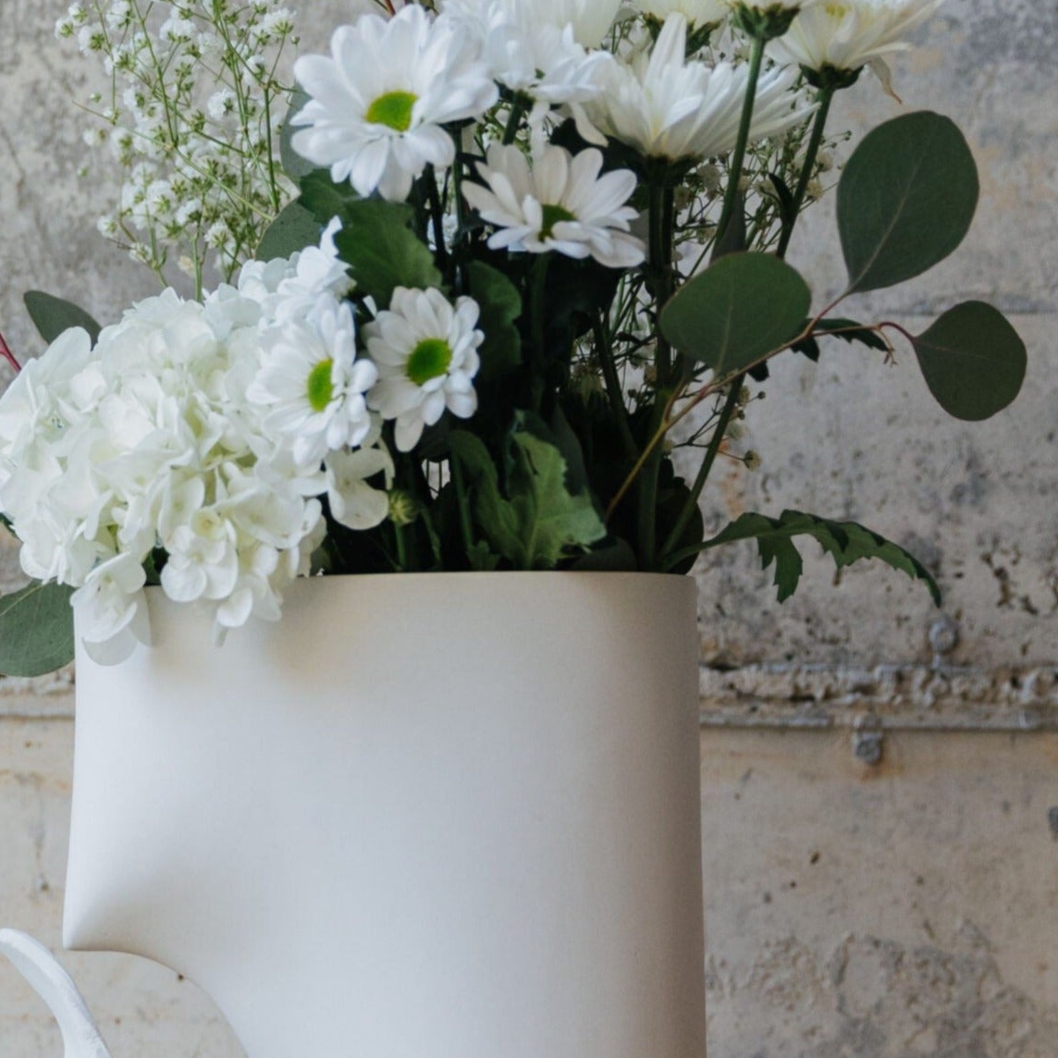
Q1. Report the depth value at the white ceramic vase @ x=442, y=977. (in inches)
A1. roughly 39.3 inches

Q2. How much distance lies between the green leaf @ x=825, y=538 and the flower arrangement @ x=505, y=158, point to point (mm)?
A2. roughly 176 millimeters

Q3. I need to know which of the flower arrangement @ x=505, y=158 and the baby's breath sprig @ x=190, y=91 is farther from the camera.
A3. the baby's breath sprig

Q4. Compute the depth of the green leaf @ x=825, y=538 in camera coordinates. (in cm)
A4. roughly 101.8 centimeters

